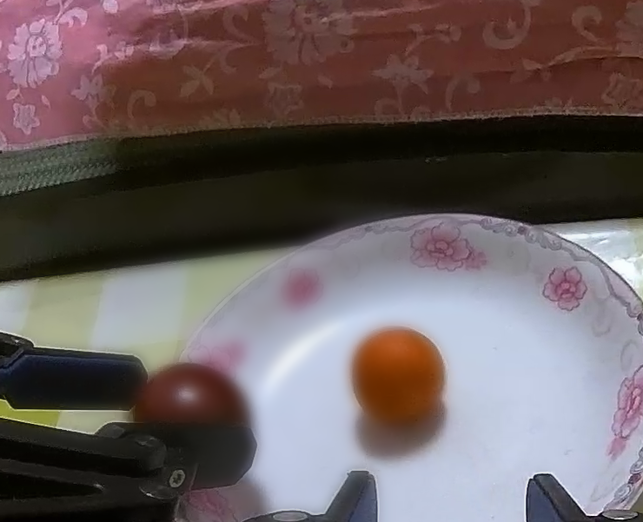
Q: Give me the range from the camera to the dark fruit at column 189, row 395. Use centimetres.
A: 19.2
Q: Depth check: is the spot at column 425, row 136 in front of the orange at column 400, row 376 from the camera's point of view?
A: no
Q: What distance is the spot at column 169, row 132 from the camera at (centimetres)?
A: 33.3
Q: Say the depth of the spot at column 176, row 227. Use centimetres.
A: 35.0
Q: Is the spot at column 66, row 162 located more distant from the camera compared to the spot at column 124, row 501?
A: yes
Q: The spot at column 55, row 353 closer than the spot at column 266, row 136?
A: yes
